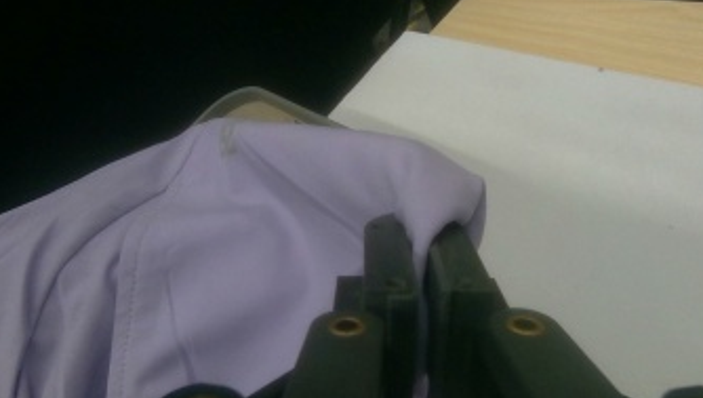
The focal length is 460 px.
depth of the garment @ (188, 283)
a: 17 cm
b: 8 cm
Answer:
a
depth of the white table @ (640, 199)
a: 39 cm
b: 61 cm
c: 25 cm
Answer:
c
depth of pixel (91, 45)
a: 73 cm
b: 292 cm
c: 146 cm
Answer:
a
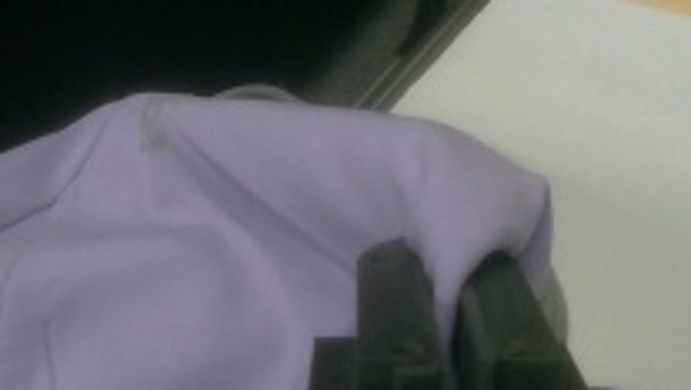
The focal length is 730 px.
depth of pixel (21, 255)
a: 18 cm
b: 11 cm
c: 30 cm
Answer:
a
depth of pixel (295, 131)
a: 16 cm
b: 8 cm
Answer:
a
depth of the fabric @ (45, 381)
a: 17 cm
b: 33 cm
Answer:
a
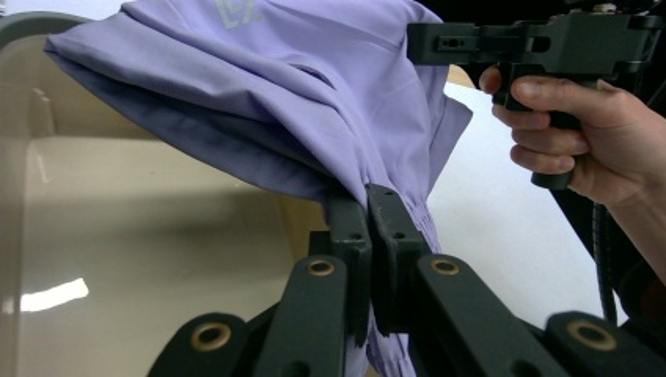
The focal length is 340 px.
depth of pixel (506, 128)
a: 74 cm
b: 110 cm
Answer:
a
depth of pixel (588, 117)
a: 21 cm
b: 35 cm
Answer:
a
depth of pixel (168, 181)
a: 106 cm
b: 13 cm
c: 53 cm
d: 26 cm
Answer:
d
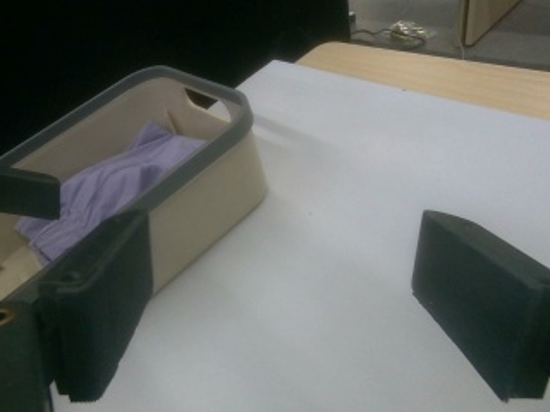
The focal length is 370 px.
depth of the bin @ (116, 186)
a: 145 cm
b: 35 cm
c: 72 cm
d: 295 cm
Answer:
b
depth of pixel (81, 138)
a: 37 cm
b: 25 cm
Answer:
a
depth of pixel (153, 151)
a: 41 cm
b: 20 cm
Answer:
a
